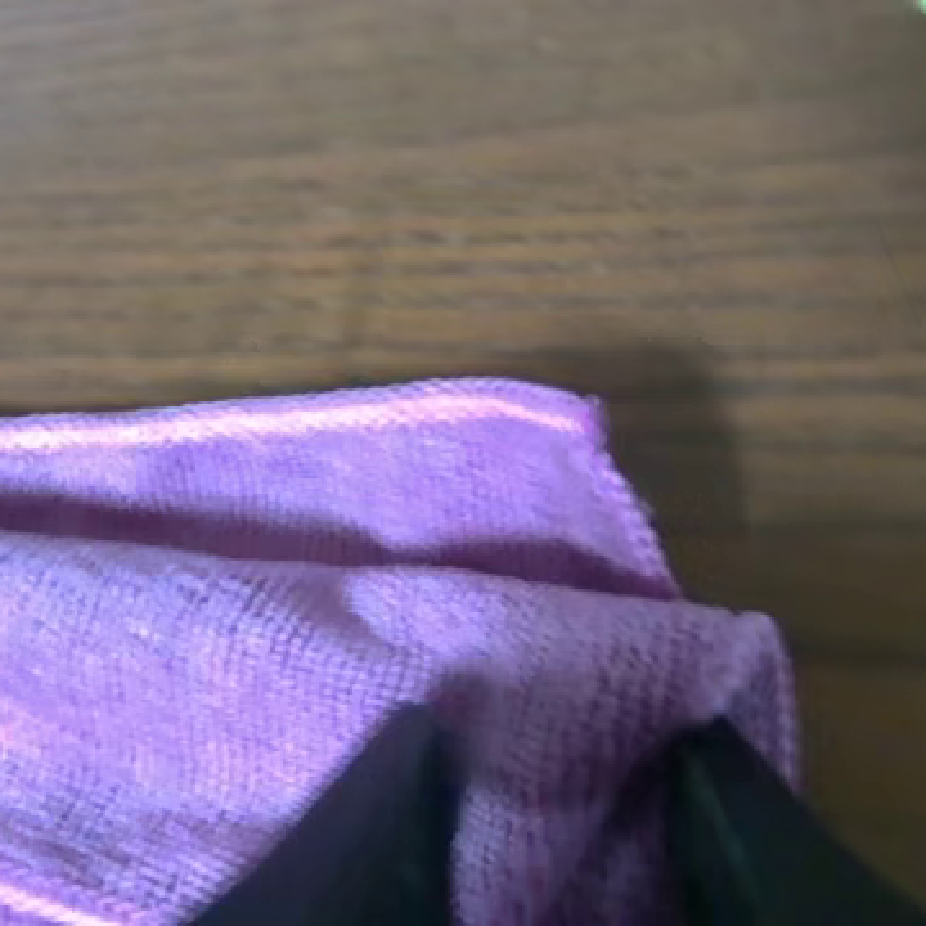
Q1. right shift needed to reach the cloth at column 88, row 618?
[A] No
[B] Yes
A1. [A]

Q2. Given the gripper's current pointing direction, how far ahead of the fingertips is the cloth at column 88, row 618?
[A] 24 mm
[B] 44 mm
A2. [A]

